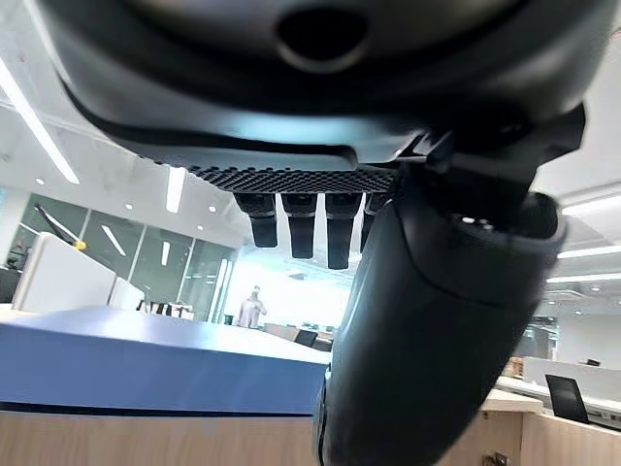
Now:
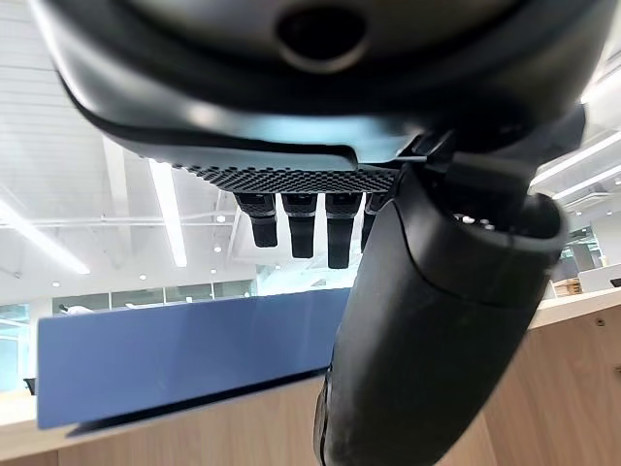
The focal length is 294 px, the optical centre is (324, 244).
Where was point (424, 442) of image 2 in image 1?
on the gripper
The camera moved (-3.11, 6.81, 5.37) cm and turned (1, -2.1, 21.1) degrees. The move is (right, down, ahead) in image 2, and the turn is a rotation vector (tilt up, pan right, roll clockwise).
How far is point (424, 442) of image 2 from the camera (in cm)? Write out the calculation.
Match in image 1: it moves with the camera, so can't triangulate
Estimated depth ~ 7.2 cm
